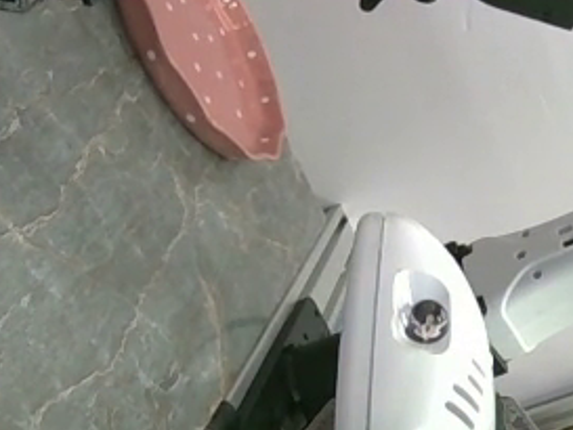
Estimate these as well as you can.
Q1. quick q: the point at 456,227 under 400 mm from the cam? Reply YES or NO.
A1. NO.

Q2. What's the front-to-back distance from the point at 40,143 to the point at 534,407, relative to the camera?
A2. 414 mm.

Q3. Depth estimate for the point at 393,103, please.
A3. 790 mm.

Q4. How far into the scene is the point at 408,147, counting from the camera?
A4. 803 mm.

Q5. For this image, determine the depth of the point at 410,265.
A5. 105 mm.

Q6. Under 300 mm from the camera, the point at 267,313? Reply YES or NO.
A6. NO.

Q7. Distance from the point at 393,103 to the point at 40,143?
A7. 428 mm.

